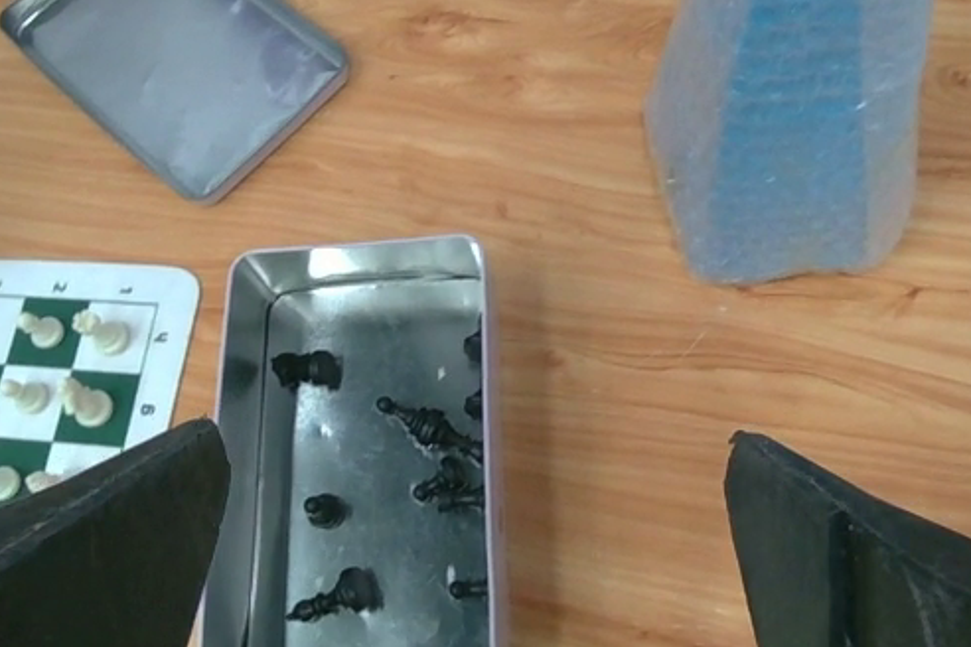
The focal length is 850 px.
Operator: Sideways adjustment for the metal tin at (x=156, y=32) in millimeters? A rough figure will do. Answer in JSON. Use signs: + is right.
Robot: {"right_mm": -198}
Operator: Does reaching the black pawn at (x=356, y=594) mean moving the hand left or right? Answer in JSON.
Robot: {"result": "left"}
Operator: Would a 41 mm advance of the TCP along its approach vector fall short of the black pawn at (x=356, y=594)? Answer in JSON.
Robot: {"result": true}
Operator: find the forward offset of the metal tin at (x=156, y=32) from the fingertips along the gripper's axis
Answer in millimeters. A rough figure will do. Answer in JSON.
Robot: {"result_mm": 368}
